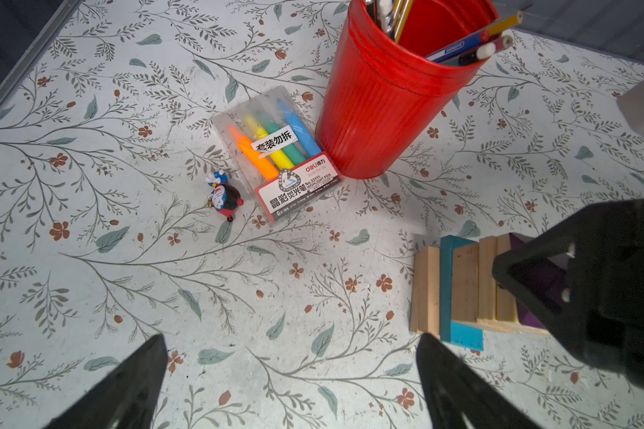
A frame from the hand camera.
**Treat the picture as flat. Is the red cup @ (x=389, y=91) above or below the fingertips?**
In the picture, the red cup @ (x=389, y=91) is above the fingertips.

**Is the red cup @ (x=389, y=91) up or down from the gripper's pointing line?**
It's up.

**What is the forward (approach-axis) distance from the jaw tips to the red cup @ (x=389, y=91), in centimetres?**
Still 13.8 centimetres.

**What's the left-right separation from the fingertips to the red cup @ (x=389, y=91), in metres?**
My estimate is 0.074 metres to the right.

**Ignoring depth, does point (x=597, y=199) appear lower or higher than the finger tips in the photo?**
In the photo, point (x=597, y=199) appears higher than the finger tips.

